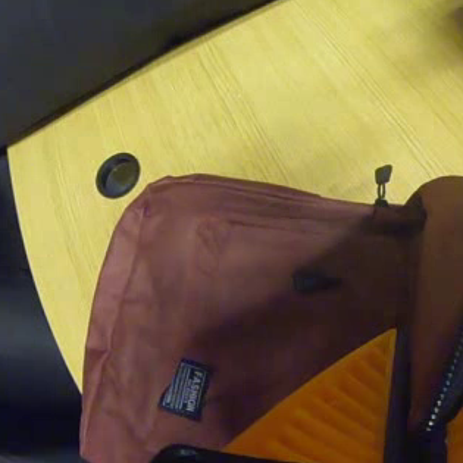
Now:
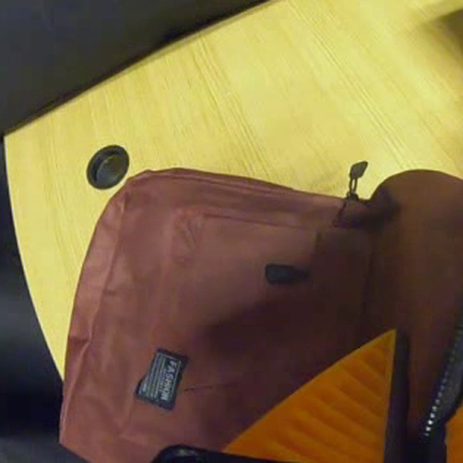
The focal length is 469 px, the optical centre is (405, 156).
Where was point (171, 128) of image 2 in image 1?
[181, 133]
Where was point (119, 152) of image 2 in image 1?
[129, 159]
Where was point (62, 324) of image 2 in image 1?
[78, 336]
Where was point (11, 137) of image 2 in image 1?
[14, 148]
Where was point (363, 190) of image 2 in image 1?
[394, 196]
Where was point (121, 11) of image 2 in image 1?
[127, 13]
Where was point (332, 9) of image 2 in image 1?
[340, 8]
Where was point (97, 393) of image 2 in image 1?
[118, 405]
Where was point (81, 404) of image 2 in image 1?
[102, 417]
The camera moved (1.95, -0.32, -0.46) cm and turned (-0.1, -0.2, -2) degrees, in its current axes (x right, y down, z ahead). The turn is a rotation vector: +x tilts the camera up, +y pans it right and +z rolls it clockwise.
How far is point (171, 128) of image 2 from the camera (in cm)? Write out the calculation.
Match in image 1: (181, 133)
Lens distortion: too large to triangulate
Depth ≈ 45.7 cm
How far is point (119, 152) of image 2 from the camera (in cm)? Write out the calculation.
Match in image 1: (129, 159)
Lens distortion: too large to triangulate
Depth ≈ 43.8 cm
